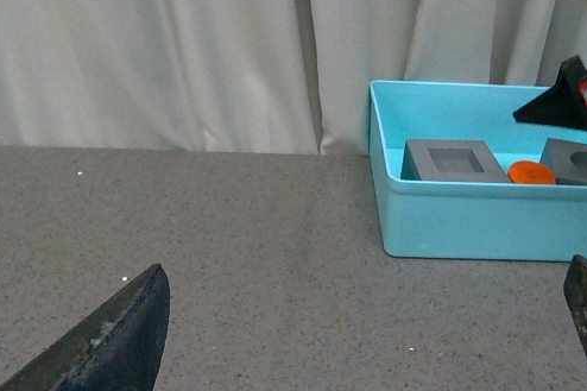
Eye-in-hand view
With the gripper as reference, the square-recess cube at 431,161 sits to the right.
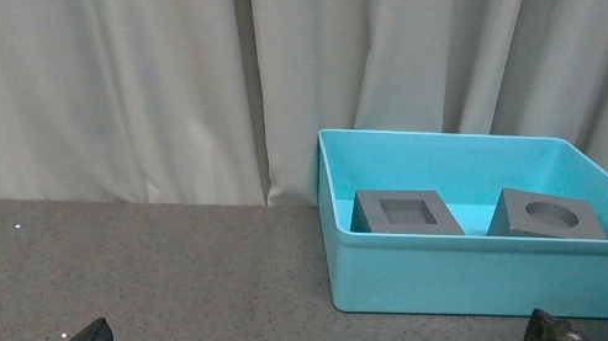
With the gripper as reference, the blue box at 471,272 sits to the right.
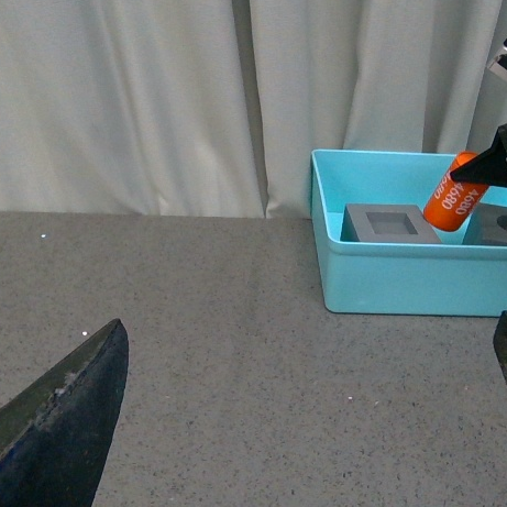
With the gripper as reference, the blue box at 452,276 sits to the right.
